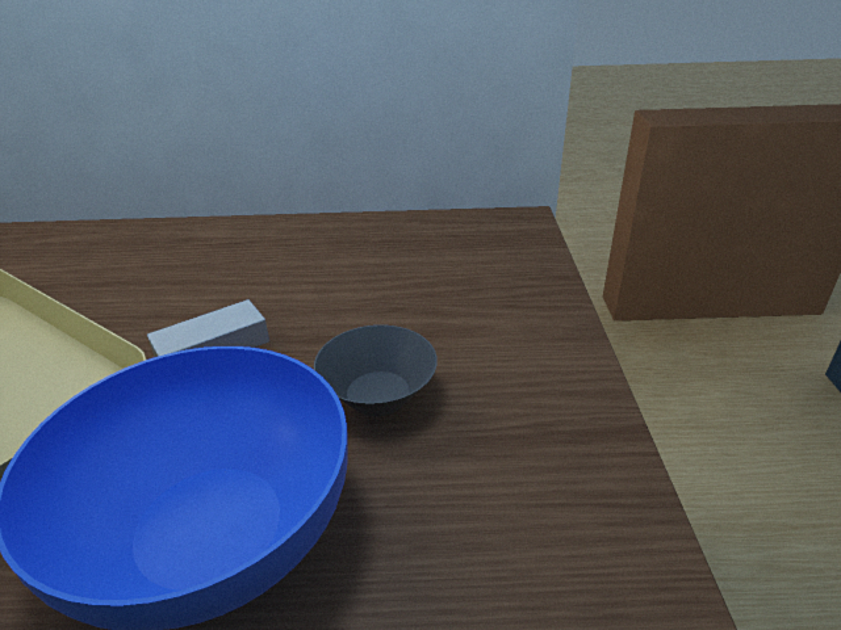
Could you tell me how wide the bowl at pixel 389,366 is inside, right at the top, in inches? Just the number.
5
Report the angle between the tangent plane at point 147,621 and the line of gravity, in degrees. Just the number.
10
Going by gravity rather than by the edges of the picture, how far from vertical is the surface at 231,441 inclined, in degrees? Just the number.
55
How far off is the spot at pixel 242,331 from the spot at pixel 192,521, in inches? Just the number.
9
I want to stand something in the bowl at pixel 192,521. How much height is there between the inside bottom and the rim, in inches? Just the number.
3
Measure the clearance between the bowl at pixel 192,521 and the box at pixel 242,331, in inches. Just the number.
4
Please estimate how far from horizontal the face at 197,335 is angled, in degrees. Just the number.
1
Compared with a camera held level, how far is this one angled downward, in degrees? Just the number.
35
